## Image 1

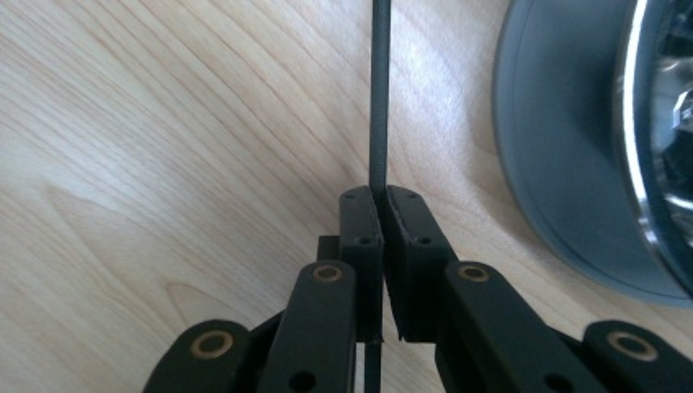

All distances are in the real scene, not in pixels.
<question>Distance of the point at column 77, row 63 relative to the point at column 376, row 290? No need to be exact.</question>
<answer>~5 inches</answer>
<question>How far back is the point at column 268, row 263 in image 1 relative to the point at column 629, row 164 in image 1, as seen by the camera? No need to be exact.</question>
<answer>~2 inches</answer>
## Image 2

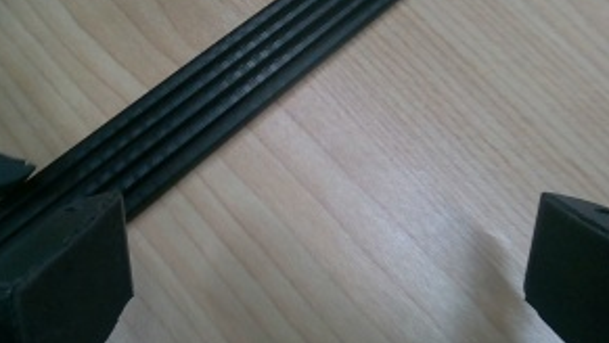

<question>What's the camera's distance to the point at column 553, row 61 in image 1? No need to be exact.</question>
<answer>~5 inches</answer>
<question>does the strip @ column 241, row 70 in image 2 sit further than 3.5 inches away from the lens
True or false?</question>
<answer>true</answer>
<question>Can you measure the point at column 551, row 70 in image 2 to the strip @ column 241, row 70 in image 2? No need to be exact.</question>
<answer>~3 inches</answer>
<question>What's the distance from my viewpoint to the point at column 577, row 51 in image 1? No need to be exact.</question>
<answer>~5 inches</answer>
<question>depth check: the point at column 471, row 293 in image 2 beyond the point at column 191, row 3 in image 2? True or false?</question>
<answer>false</answer>
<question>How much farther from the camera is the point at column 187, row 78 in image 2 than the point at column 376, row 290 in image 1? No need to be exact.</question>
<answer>2 inches</answer>
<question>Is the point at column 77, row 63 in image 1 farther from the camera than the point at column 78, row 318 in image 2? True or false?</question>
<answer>true</answer>
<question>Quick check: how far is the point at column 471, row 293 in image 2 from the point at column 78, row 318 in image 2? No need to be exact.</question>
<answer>~3 inches</answer>
